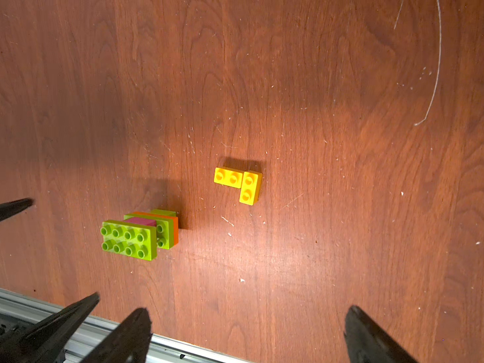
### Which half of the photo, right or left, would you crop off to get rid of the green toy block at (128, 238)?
Left.

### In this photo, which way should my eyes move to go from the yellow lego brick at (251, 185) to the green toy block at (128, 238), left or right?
Left.

